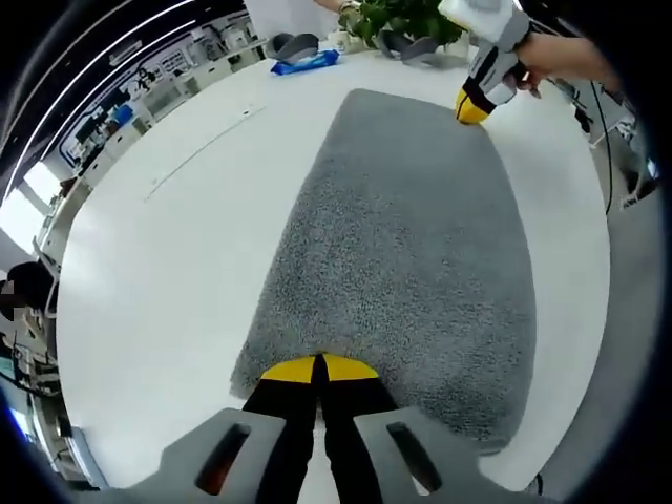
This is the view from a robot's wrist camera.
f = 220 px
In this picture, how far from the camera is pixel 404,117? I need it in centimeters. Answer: Maybe 19.7 cm.
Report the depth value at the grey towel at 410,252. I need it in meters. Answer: 0.129 m or so.
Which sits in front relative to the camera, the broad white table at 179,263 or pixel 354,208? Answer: It's pixel 354,208.
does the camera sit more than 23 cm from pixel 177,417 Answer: No.
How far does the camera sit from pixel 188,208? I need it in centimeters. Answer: Its depth is about 21.5 cm.
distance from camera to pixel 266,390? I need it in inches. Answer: 2.9 in, roughly.
